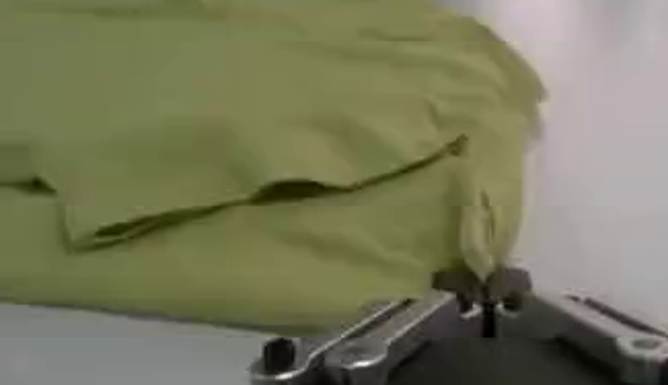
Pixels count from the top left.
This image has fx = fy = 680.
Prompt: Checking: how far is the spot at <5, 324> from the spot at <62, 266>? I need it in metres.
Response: 0.026 metres or so.

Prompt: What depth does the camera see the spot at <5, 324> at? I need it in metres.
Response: It's roughly 0.241 metres from the lens.

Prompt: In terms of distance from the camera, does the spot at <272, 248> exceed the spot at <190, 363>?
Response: Yep.

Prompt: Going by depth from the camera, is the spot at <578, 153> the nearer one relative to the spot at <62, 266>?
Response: Nope.

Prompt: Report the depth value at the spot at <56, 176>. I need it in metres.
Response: I'd say 0.308 metres.

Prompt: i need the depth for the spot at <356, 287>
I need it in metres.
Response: The camera is 0.231 metres from the spot at <356, 287>.

